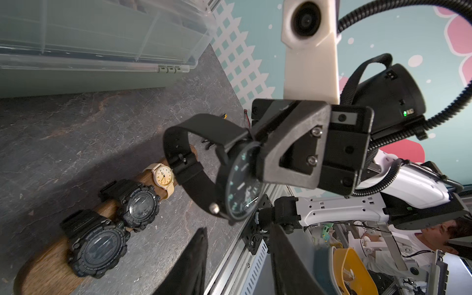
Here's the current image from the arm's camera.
Query: wrist camera: gripper needs up or down to point at the black watch at (97, 238)?
Result: Down.
Query: Is the black watch at (97, 238) located on the left relative to the gripper in this image?
Result: Yes.
Query: Tell me whether the jaws would still fall short of the black watch at (97, 238) once pushed 0.1 metres along their axis.
Result: No.
Query: Relative to the gripper, how far over to the left or right is the beige watch at (163, 174)?
Result: Left 0.121 metres.
